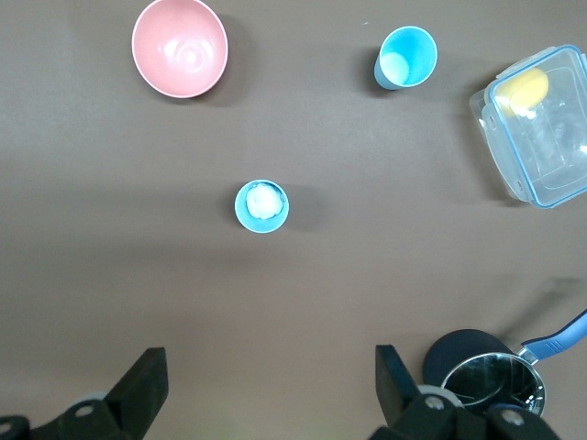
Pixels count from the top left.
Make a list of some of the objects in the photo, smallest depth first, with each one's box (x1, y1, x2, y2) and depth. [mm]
yellow lemon: [494, 68, 548, 116], 494 mm
clear plastic container: [471, 45, 587, 208], 502 mm
small blue cup: [374, 26, 437, 90], 530 mm
pink bowl: [132, 0, 228, 98], 534 mm
small blue cup: [235, 180, 289, 234], 548 mm
tall blue cup: [235, 180, 289, 234], 565 mm
saucepan with blue handle: [423, 310, 587, 415], 592 mm

